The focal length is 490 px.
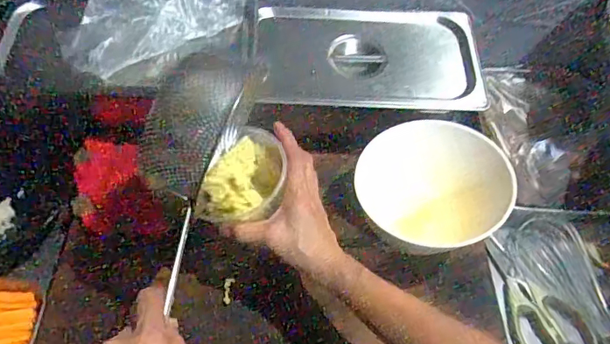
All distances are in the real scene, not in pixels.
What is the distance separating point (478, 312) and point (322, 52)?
37.5 cm

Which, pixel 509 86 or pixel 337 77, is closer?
pixel 337 77

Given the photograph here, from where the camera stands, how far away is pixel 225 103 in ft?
2.12

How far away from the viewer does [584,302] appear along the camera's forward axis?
1.924 ft

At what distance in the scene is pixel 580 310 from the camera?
23.07 inches

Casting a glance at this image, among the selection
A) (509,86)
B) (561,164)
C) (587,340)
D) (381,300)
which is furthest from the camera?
(509,86)

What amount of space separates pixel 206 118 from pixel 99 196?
16.3 centimetres

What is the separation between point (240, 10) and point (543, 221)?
488mm

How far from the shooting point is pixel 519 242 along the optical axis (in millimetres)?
649

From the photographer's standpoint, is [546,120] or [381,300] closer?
[381,300]

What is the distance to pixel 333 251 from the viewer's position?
0.46 m

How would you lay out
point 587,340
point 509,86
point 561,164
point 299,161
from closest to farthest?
point 299,161 < point 587,340 < point 561,164 < point 509,86

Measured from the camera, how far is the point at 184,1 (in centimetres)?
63.3

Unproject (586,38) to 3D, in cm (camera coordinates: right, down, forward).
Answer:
(39.0, -18.5, 68.2)

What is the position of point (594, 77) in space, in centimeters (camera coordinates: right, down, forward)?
(38.3, -12.5, 65.0)

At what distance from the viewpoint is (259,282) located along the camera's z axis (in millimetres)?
564

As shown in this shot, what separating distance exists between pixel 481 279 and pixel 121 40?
517mm

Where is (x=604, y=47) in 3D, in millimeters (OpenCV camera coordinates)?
(392, -163, 646)

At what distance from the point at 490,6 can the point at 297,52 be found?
30.4cm

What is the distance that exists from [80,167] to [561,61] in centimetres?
67.3

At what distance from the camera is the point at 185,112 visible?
2.063 feet

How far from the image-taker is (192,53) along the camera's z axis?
634 mm

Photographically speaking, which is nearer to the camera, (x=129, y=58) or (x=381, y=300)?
(x=381, y=300)
